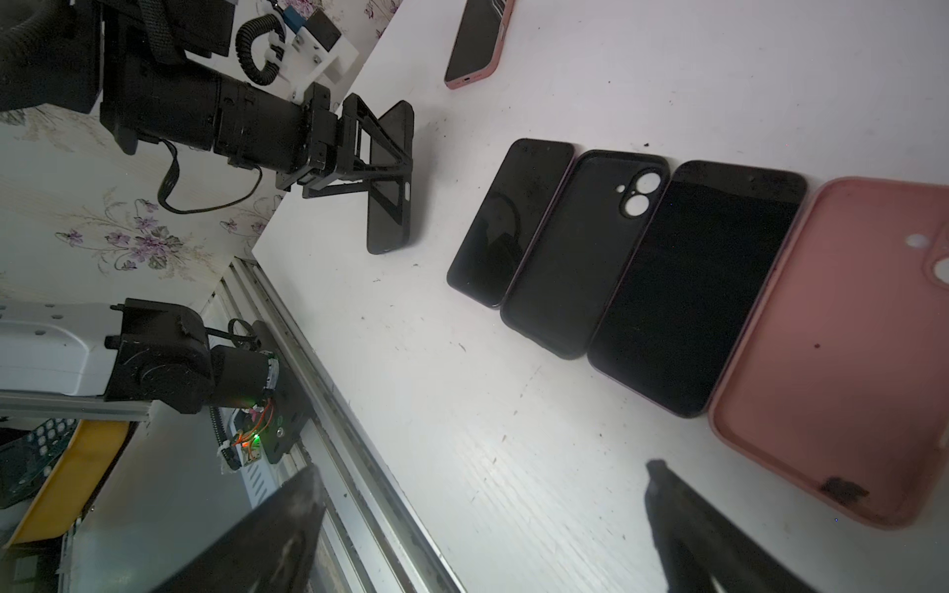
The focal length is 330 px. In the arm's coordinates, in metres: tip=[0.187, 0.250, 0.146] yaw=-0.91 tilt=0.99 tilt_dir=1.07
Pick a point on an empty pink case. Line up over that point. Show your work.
Empty pink case: at (841, 350)
Spot straight below the gripper: (597, 467)
Error right in the image ≈ 0.126 m
Error up in the image ≈ 0.051 m
Image right, in the arm's axes = (cos(yaw), sin(yaw)) = (cos(-0.91), sin(-0.91)) = (0.614, -0.790)
Image up, in the arm's axes = (-sin(yaw), cos(yaw)) = (0.790, 0.614)
Move = error right × image right + error up × image up = 0.126 × (0.614, -0.790) + 0.051 × (0.790, 0.614) = (0.118, -0.068) m
Target = tip + move = (0.187, 0.250) + (0.118, -0.068) = (0.305, 0.182) m
Distance to move = √(0.118² + (-0.068)²) = 0.136 m
Already lined up (within 0.02 m)? 0.136 ≥ 0.02, so no
